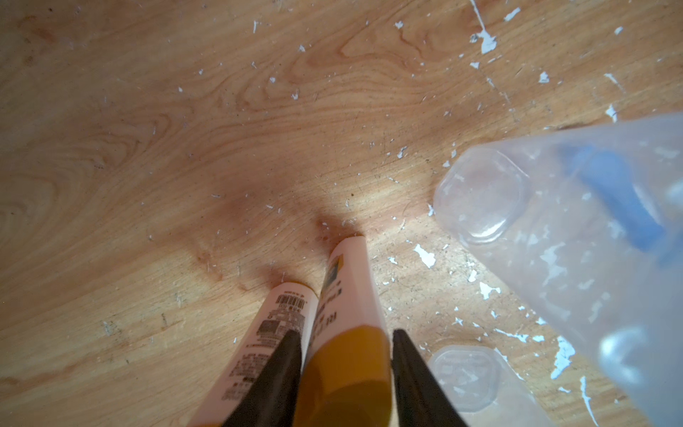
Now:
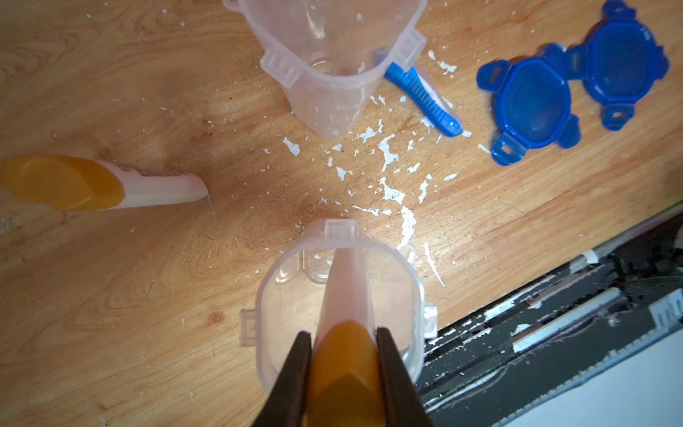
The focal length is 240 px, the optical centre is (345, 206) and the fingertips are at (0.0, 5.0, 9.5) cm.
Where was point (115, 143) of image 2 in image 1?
[215, 247]
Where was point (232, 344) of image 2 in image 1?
out of view
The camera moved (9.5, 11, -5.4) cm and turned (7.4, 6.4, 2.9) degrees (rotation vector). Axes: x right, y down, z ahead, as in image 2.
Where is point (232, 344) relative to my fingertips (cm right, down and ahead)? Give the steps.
In image 1: out of view, so can't triangulate
Depth by eye ≈ 23.9 cm
Right of the camera ≈ -11.3 cm
Down from the camera ≈ 12.9 cm
Offset = (right, down, depth) - fingertips = (-11.3, 12.9, 23.9) - (0.0, 5.0, 9.5) = (-11.3, 7.9, 14.4) cm
If I closed now, would that point be between the fingertips? no
